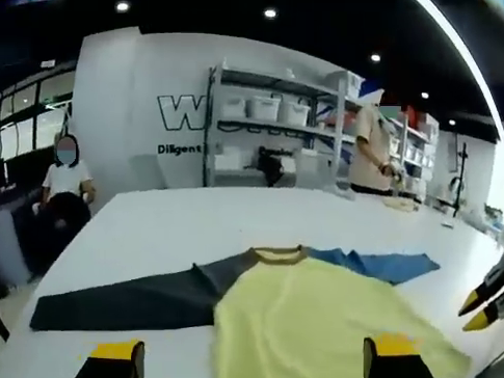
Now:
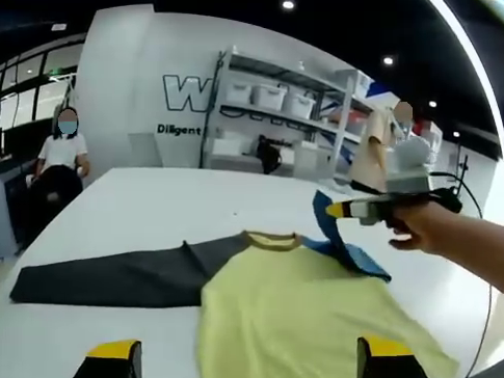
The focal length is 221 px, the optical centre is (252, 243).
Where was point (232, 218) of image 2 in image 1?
[238, 235]
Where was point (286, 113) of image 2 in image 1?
[282, 122]
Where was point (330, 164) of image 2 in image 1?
[332, 169]
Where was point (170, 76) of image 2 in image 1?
[165, 96]
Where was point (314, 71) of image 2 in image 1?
[305, 77]
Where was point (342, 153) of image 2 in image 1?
[342, 156]
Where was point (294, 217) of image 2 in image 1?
[299, 228]
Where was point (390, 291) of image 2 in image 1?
[399, 294]
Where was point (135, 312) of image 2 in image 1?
[152, 334]
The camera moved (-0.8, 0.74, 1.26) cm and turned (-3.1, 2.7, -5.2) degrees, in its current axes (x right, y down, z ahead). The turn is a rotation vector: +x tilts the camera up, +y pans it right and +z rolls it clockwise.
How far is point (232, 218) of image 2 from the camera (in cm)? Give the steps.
Match in image 1: (238, 235)
Lens distortion: small
Without the rotation = (238, 235) rotated by (3.1, -2.7, 5.2) degrees = (229, 221)
Parallax in x = 229 - 232 = -3 px, too small to triangulate
Depth: about 53.6 cm
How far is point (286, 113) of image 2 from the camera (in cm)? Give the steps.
Match in image 1: (282, 122)
Lens distortion: too large to triangulate
Depth: about 195.9 cm
